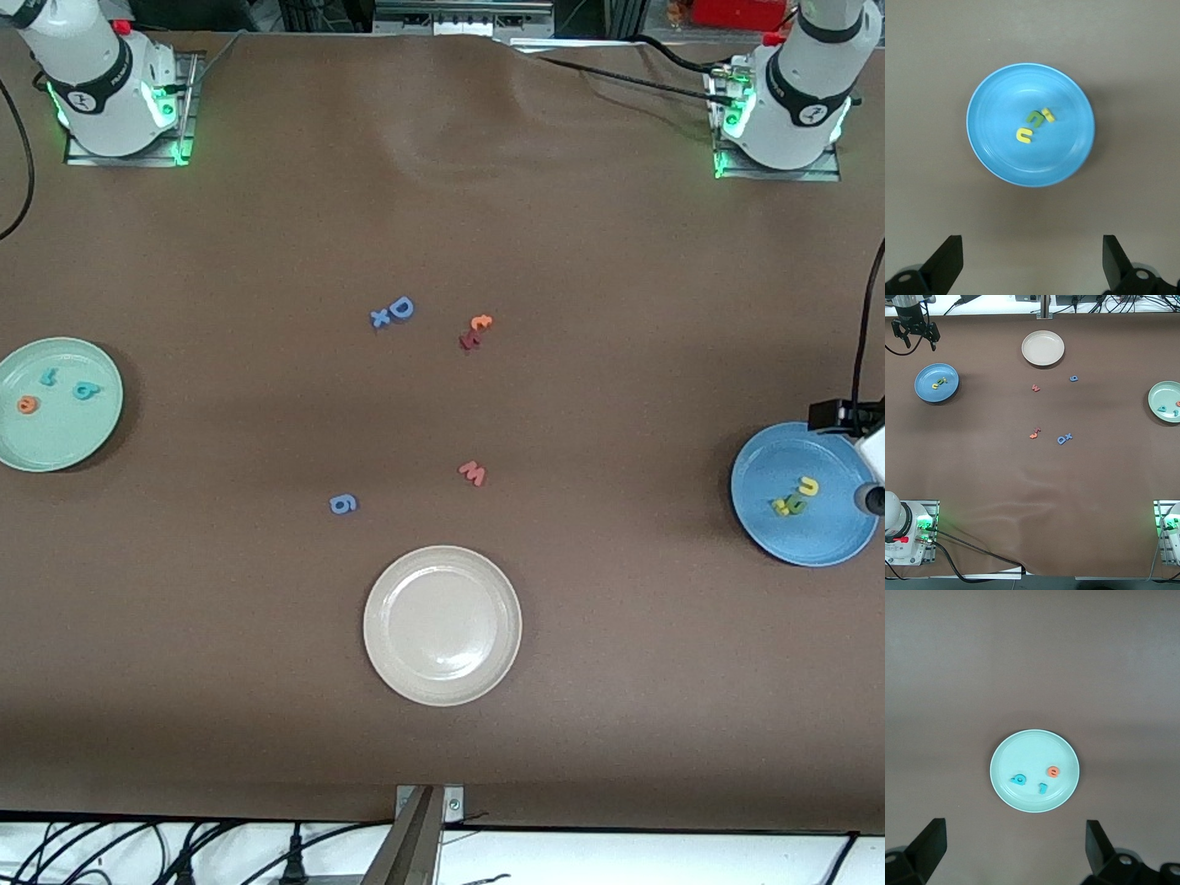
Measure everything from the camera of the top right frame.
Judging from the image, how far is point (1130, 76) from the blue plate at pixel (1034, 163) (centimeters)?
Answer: 20.3 cm.
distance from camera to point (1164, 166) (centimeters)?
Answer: 38.8 cm.
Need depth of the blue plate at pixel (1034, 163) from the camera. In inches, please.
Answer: 15.9 in.
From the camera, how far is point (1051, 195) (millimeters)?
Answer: 431 mm.
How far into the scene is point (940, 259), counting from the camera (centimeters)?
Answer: 12.3 cm.
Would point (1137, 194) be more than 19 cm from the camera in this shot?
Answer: Yes.
